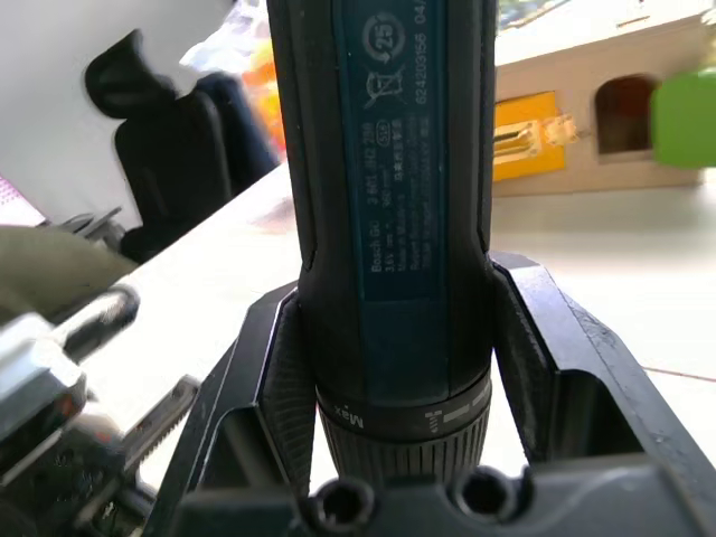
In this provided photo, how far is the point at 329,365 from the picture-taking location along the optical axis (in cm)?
8.2

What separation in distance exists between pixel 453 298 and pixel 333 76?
0.039 metres

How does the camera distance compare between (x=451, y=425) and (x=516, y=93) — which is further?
(x=516, y=93)

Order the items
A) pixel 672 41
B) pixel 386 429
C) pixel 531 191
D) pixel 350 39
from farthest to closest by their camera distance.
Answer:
pixel 531 191
pixel 672 41
pixel 386 429
pixel 350 39

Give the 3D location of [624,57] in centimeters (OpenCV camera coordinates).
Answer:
(18.9, -14.7, 30.5)

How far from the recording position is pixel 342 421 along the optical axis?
0.086m

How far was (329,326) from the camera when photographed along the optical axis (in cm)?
7.8

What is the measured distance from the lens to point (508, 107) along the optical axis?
358mm

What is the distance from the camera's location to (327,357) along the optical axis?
0.266 ft

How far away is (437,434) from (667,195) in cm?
36.5

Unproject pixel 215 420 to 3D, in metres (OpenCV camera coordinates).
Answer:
(-0.020, 0.021, 0.060)

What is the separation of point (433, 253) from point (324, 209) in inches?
0.73

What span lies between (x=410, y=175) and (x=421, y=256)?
0.043 ft

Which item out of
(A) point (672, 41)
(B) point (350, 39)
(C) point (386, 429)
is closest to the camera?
(B) point (350, 39)

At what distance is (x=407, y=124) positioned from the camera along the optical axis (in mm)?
63

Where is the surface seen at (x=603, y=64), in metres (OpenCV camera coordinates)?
(0.178, -0.145, 0.312)

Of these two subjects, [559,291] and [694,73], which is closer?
[559,291]

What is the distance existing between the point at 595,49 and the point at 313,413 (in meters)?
0.339

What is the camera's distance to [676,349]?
0.233 meters

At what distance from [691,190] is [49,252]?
1.074m

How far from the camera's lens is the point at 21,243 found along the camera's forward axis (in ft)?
2.887

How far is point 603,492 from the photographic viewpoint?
4.5cm
